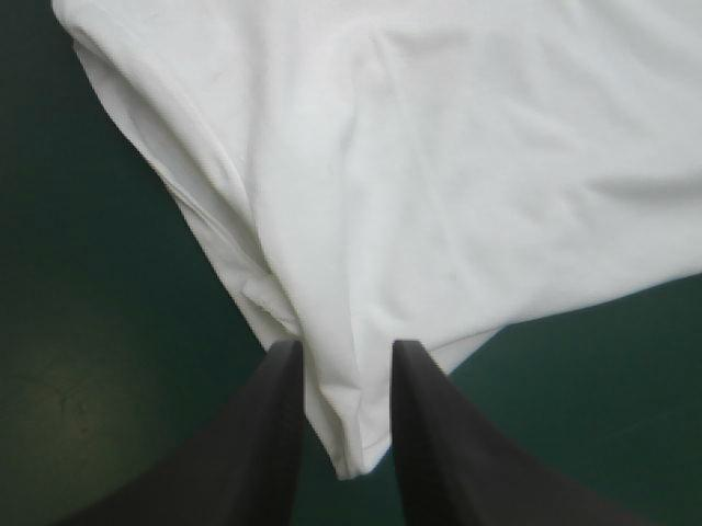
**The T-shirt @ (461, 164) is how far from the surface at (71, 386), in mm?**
About 229mm.

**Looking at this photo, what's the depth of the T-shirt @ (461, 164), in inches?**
I'd estimate 11.6in.

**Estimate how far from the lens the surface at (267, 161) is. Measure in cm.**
28.0cm.

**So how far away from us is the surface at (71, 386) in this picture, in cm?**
Close to 27.1cm.

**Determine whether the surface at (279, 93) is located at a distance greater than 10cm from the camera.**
Yes

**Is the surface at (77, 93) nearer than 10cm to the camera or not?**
No

